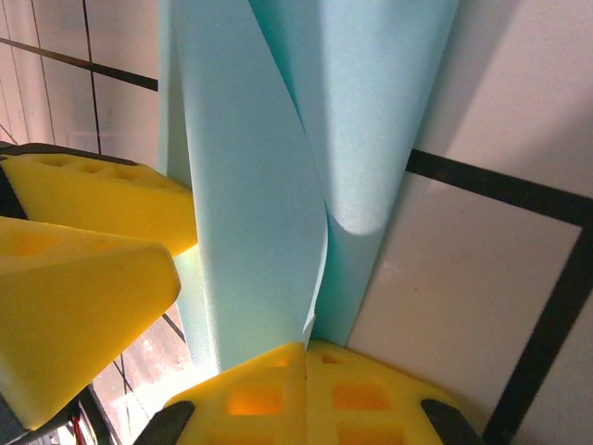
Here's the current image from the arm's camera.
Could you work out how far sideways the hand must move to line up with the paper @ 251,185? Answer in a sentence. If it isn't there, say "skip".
The side offset from the fingertips to the paper @ 251,185 works out to 0.013 metres left.
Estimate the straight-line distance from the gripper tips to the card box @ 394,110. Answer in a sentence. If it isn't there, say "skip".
skip
